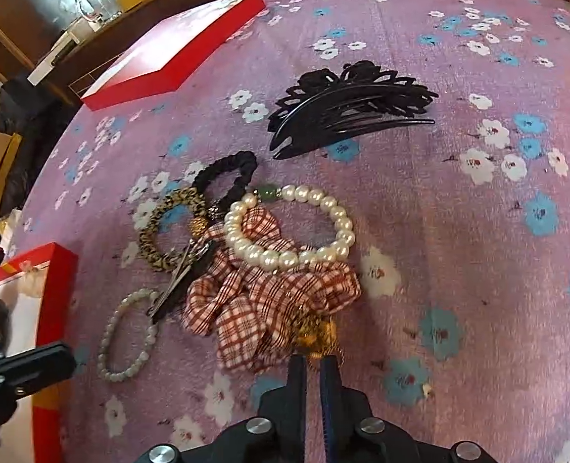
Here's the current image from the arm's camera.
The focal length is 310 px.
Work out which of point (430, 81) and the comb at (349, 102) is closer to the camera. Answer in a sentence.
The comb at (349, 102) is nearer the lens.
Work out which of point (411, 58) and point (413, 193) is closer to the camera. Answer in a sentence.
Point (413, 193) is nearer the lens.
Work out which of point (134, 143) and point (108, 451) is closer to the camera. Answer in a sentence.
Point (108, 451) is nearer the lens.
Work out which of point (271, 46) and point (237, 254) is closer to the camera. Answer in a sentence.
Point (237, 254) is nearer the lens.
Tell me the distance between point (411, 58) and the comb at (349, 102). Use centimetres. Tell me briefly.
11.9 cm or so.
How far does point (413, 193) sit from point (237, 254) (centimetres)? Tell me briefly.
approx 10.1 cm
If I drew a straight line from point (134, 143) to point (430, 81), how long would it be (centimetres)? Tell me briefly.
Somewhere around 28.9 cm.
